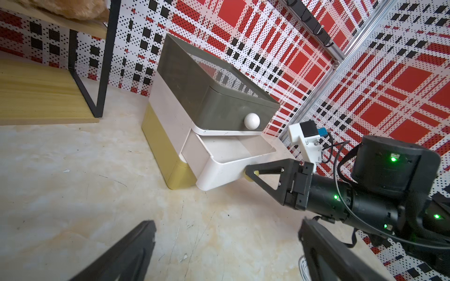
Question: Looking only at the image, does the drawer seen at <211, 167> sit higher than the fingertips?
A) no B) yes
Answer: B

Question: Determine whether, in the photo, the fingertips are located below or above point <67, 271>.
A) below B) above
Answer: B

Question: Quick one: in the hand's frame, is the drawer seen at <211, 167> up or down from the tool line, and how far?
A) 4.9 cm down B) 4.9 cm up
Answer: A

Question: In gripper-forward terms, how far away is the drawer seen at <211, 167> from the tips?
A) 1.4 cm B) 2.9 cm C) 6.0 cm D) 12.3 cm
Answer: D

